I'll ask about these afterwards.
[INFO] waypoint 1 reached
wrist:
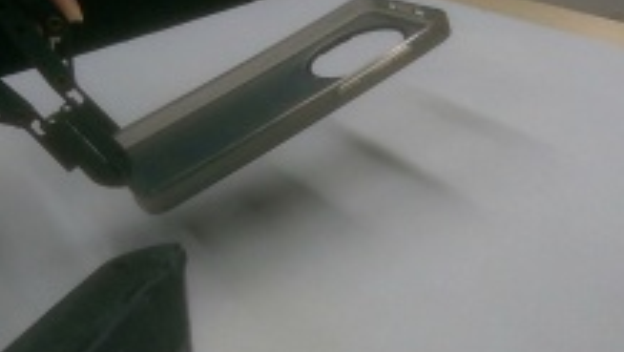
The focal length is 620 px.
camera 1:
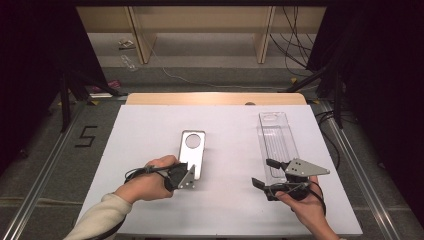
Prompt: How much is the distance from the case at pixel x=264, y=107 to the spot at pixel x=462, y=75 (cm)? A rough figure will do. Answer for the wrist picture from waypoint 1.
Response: 19 centimetres

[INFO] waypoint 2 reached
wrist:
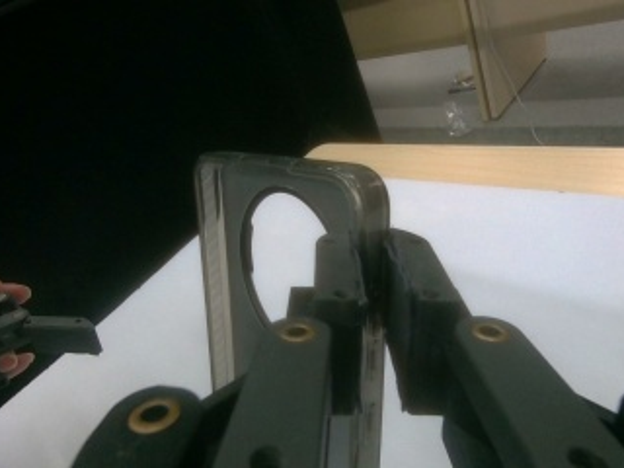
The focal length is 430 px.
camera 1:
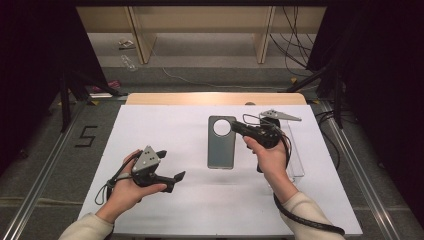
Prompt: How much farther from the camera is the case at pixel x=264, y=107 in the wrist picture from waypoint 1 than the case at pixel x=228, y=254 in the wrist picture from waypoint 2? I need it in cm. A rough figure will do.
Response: 14 centimetres

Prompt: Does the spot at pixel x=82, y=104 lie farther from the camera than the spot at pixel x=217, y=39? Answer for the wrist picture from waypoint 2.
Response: no

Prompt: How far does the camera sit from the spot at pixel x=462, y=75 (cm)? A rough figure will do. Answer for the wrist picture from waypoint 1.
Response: 44 centimetres

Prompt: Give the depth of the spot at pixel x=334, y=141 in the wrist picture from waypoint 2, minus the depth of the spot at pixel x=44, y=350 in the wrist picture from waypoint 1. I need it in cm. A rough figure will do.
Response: 152 centimetres

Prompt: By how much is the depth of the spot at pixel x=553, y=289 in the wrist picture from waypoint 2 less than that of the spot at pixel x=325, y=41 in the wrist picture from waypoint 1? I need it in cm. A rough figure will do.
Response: 6 centimetres

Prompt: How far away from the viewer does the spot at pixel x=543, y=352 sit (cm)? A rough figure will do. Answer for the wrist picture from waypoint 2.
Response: 25 centimetres

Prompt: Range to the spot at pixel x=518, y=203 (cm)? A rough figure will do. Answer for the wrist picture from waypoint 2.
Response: 36 centimetres

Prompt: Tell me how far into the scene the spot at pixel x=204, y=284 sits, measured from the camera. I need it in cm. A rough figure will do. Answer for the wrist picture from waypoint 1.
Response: 28 centimetres

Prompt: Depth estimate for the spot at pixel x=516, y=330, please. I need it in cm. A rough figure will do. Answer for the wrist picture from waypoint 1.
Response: 23 centimetres

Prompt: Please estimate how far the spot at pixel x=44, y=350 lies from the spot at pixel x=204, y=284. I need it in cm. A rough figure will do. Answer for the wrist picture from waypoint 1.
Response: 22 centimetres

